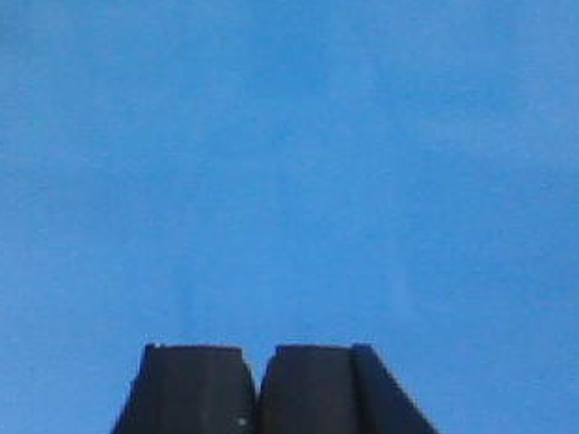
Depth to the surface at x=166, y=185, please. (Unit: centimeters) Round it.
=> Its depth is about 39 cm.
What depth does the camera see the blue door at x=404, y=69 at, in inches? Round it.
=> Its depth is about 14 in.
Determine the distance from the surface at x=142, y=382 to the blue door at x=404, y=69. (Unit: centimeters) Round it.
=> 27 cm
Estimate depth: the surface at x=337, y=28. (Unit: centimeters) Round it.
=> The surface at x=337, y=28 sits about 35 cm away.
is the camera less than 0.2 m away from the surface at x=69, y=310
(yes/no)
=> No
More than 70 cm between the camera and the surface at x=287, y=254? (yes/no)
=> No
